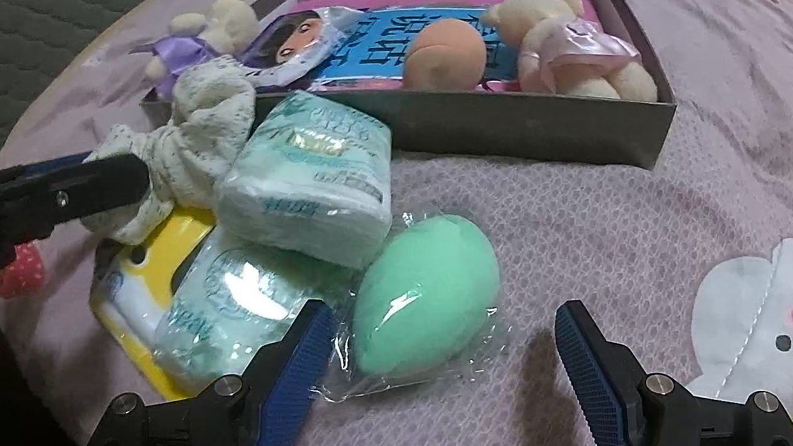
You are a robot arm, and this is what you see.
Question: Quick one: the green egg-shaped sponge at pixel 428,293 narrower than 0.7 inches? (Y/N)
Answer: N

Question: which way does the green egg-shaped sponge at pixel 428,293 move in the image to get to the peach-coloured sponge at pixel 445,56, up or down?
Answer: up

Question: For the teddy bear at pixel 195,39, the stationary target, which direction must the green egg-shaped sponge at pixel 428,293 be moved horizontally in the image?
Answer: left

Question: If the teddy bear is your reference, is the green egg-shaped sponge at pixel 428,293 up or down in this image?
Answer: down

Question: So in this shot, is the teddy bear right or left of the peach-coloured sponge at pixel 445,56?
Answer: left

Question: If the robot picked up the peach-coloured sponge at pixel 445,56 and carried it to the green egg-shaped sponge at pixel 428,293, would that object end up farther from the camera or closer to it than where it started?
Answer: closer

